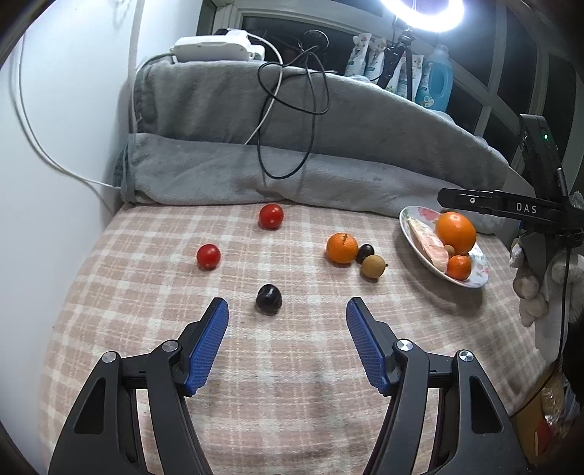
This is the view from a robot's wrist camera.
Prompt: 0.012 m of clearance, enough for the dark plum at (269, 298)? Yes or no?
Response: No

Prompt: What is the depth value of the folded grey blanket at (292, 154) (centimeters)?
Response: 31.2 cm

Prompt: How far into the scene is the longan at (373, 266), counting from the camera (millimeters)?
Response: 234 mm

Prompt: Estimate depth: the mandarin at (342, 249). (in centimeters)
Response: 24.3 cm

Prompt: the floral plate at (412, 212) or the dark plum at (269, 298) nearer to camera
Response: The dark plum

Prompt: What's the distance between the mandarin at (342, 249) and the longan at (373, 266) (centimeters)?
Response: 4.0 cm

